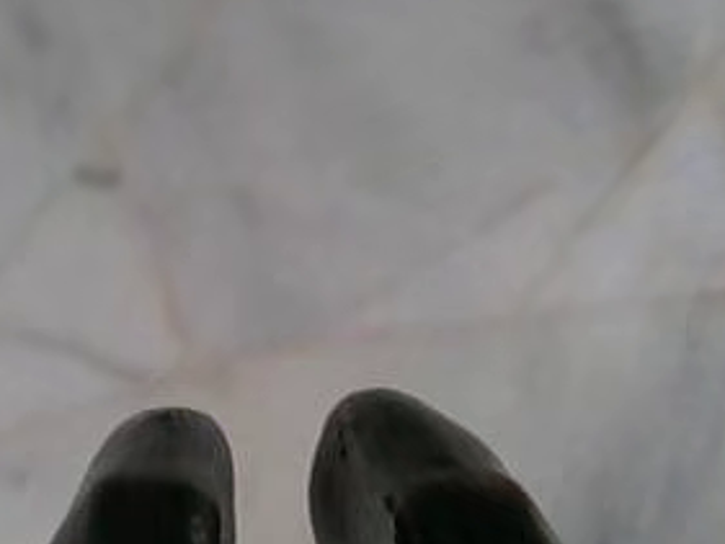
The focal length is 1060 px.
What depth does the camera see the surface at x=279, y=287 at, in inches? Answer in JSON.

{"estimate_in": 28.9}

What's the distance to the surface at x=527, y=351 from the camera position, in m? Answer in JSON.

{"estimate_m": 0.713}

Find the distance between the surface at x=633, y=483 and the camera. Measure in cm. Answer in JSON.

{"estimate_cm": 68.9}

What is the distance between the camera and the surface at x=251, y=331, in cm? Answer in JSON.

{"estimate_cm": 72.5}

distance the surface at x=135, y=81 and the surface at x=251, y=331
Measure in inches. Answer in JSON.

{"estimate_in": 8.9}

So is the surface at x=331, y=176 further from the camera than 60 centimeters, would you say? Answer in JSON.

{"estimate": true}

